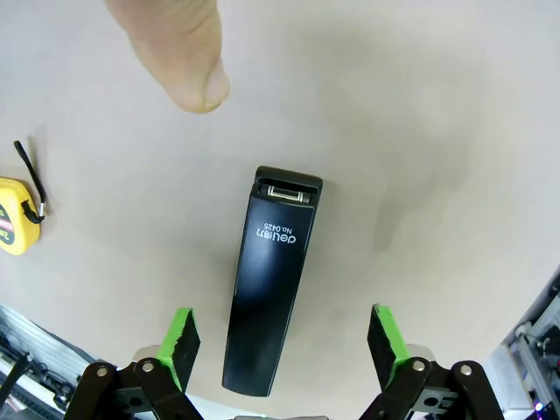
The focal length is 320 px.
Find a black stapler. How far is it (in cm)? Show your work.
Pixel: (272, 289)
Endpoints: (236, 275), (296, 289)
Size in pixels = √((296 - 236)² + (289 - 275)²) = 62 px
Physical size ≈ 2.7 cm
Depth = focal length · physical size / size in pixels = 320 · 2.7 / 62 = 13.9 cm
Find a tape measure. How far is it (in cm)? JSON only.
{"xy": [15, 228], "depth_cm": 17.0}
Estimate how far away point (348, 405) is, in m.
0.244
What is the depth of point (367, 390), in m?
0.230
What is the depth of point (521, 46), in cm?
10.7
